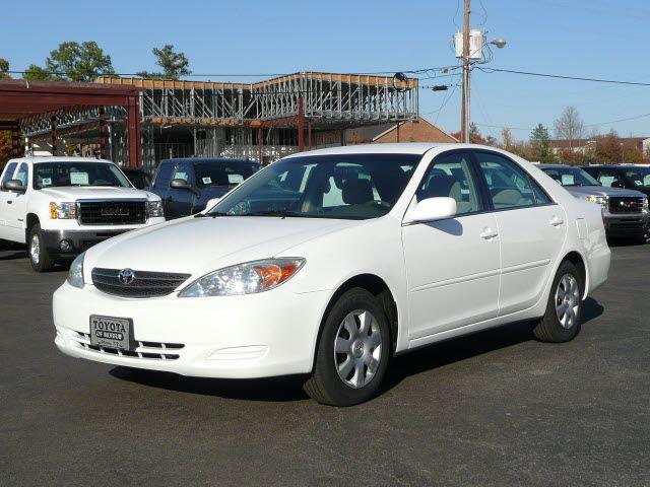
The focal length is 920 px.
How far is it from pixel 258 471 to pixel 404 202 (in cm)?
230

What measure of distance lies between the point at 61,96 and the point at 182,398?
2131cm

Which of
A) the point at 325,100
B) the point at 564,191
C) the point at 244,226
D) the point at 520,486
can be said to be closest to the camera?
the point at 520,486

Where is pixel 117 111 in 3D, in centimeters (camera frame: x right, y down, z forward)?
(-1156, -737, 5116)

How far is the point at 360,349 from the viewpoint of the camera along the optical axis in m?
5.54

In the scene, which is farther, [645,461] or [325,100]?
[325,100]

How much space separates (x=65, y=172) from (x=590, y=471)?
11725 mm

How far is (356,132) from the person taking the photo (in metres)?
67.9

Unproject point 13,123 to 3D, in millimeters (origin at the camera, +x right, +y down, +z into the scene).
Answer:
(-11267, -4356, 33281)

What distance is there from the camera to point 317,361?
17.3 ft

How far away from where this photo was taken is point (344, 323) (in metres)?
5.42

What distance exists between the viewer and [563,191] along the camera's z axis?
7711mm

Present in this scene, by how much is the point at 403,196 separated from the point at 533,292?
1632mm

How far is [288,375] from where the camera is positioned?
5348mm

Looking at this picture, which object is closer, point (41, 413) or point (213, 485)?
point (213, 485)

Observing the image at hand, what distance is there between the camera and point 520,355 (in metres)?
7.05

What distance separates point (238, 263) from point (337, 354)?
2.70ft

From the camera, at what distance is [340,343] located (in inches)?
212

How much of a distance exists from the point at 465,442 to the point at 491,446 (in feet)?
0.46

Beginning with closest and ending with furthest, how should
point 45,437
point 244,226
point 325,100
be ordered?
point 45,437, point 244,226, point 325,100

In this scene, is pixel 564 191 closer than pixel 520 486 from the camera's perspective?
No

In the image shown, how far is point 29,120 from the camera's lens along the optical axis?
1555 inches

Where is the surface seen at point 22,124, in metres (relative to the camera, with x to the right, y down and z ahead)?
(-12.73, -5.03, 38.75)
